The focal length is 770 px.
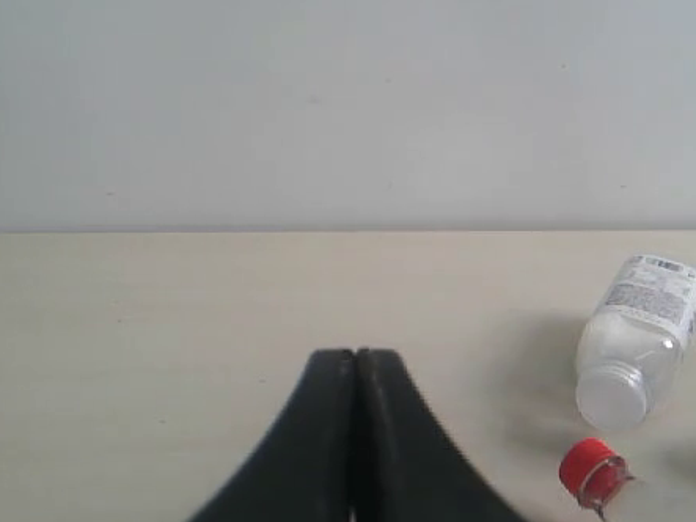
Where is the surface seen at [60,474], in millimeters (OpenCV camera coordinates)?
(-151, 111, 422)

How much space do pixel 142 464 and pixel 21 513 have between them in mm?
63

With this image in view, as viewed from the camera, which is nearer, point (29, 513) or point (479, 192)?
point (29, 513)

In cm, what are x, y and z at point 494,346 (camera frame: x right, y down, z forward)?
(10.6, 6.1, 56.5)

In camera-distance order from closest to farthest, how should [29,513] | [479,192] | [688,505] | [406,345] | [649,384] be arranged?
[688,505] → [29,513] → [649,384] → [406,345] → [479,192]

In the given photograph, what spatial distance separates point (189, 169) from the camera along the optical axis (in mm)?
680

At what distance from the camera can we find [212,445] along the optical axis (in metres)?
0.449

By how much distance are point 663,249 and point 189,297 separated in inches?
17.83

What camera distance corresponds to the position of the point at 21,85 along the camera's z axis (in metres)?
0.622

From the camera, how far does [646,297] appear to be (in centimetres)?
50.8

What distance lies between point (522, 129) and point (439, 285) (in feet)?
0.603

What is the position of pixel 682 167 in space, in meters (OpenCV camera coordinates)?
(0.333, -0.093, 0.768)

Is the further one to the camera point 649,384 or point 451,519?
point 649,384

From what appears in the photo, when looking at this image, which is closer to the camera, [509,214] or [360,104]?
[360,104]

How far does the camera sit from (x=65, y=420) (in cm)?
45.8

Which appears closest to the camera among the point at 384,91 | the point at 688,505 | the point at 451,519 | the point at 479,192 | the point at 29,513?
the point at 451,519

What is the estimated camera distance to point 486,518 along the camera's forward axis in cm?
7.5

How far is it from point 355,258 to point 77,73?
276mm

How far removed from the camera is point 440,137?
70.5 centimetres

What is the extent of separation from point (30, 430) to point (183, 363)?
0.100m

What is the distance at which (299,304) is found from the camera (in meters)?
0.597

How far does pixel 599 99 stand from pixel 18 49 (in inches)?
19.98

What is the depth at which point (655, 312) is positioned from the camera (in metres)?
0.494
